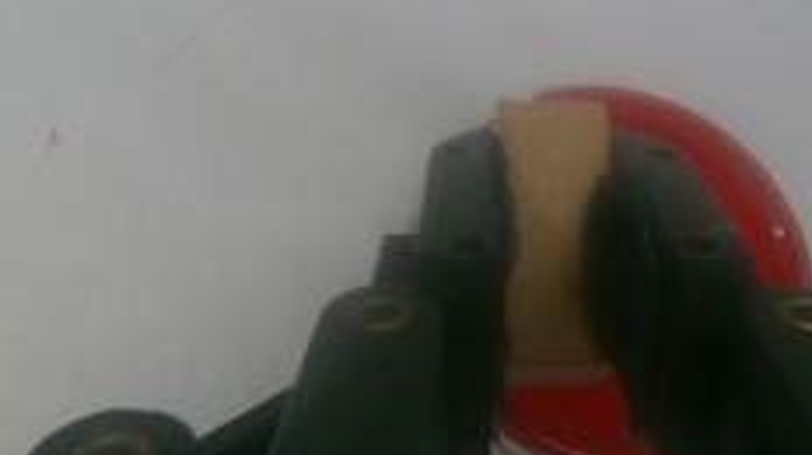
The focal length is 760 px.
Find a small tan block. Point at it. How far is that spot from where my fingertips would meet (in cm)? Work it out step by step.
Where the fingertips would meet: at (548, 219), depth ~ 11.2 cm
Small tan block: at (551, 229), depth ~ 9.6 cm
Ahead = object depth - fingertip depth = 9.6 - 11.2 = -1.6 cm
Right of the fingertips ~ -0.1 cm
Down from the fingertips ~ 0.0 cm
Total distance = sqrt(ahead**2 + right**2 + down**2) = sqrt((-1.6)**2 + (-0.1)**2 + 0.0**2) = 1.6 cm
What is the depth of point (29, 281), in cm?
14.3
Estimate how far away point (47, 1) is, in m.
0.168
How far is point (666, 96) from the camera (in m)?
0.178
